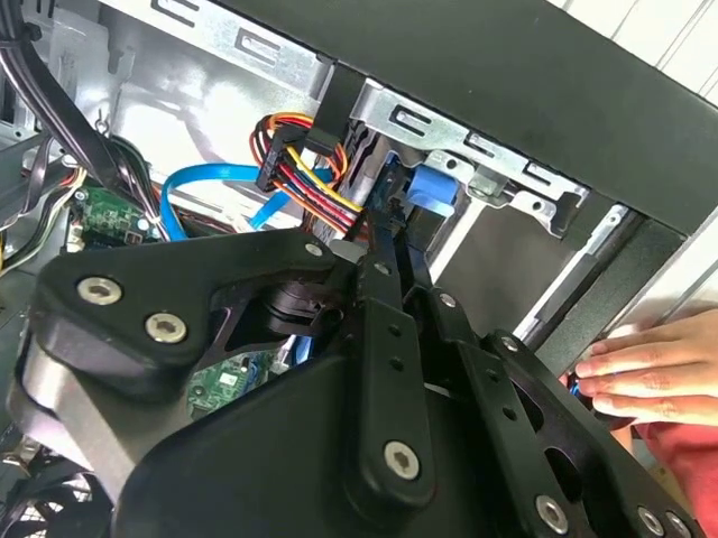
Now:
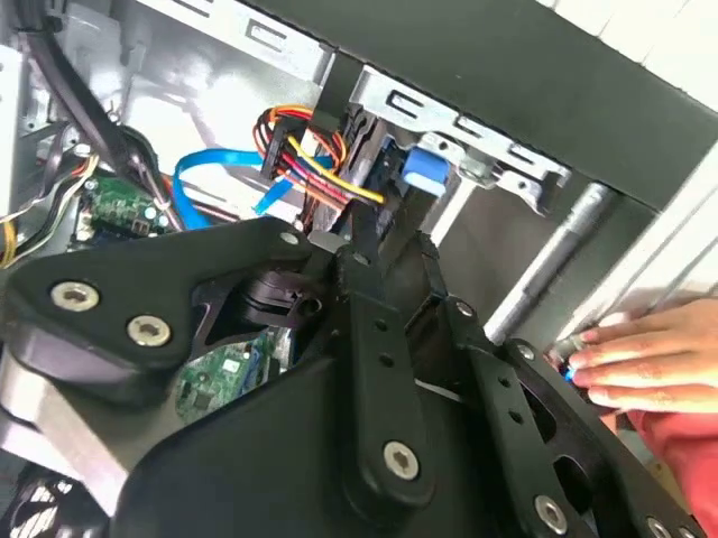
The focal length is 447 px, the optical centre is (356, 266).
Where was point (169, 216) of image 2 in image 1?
[161, 229]
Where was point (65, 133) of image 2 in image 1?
[50, 145]
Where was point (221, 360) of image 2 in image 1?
[218, 373]
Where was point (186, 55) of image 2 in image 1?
[181, 61]
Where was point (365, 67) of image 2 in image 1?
[367, 80]
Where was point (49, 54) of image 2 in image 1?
[26, 64]
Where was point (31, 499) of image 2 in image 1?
[22, 518]
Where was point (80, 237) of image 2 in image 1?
[70, 249]
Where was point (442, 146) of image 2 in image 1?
[450, 164]
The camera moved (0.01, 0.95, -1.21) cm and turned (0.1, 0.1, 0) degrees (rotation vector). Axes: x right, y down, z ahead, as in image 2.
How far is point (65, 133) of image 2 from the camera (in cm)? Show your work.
Match in image 1: (50, 145)
Lens distortion: small
Corrected for the turn = (50, 145) rotated by (-0.1, -0.1, 0) degrees = (49, 146)
Disparity in x = 49 - 65 = -16 px
Pixels from centre = 49 - 356 = -307 px
Depth = (focal length · move right - pixels from centre · move ahead) / disparity = (447 · 0.01 - (-307) · (-1.21)) / (-16) = (4.47 - 371.47) / (-16) = -367 / (-16) = 22.9 cm
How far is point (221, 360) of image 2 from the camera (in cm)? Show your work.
Match in image 1: (218, 373)
Lens distortion: small
Corrected for the turn = (218, 373) rotated by (-0.1, -0.1, 0) degrees = (217, 374)
Disparity in y = 374 - 360 = 14 px
Pixels from centre = 374 - 266 = 108 px
Depth = (focal length · move down - pixels from centre · move ahead) / disparity = (447 · 0.95 - 108 · (-1.21)) / 14 = (424.65 - (-130.68)) / 14 = 555.33 / 14 = 39.7 cm
